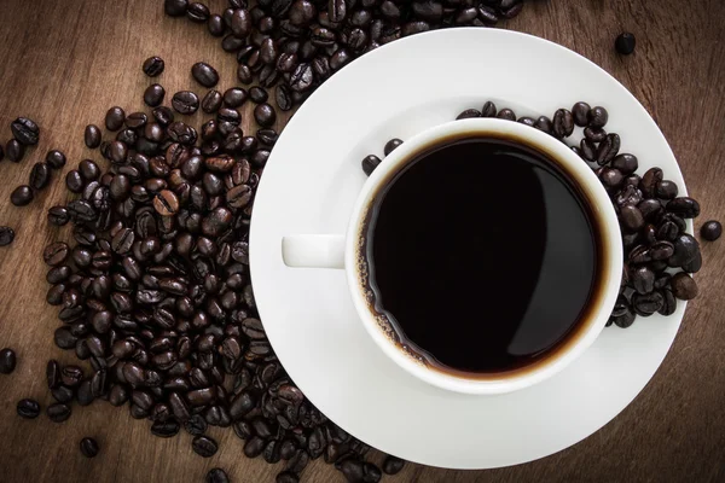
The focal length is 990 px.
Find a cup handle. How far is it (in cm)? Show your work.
Location: (313, 250)
Edge pixels: (282, 250), (343, 251)
Apparent size = √((343 - 282)² + (251 - 250)²) = 61 px
Physical size ≈ 2.0 cm
Depth = focal length × physical size / apparent size = 990 × 2.0 / 61 = 32.5 cm
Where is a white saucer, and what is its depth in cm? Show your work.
Location: (326, 207)
Edge pixels: (413, 36), (460, 467)
Apparent size = √((460 - 413)² + (467 - 36)²) = 434 px
Physical size ≈ 15.5 cm
Depth = focal length × physical size / apparent size = 990 × 15.5 / 434 = 35.4 cm
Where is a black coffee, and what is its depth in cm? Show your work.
Location: (481, 256)
Edge pixels: (428, 152), (537, 360)
Apparent size = √((537 - 428)² + (360 - 152)²) = 235 px
Physical size ≈ 8.0 cm
Depth = focal length × physical size / apparent size = 990 × 8.0 / 235 = 33.7 cm
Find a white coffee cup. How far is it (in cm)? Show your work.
Location: (357, 275)
Edge pixels: (282, 251), (620, 259)
Apparent size = √((620 - 282)² + (259 - 251)²) = 338 px
Physical size ≈ 11.0 cm
Depth = focal length × physical size / apparent size = 990 × 11.0 / 338 = 32.2 cm
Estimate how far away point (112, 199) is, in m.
0.41
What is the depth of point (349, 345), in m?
0.35
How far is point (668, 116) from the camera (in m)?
0.40
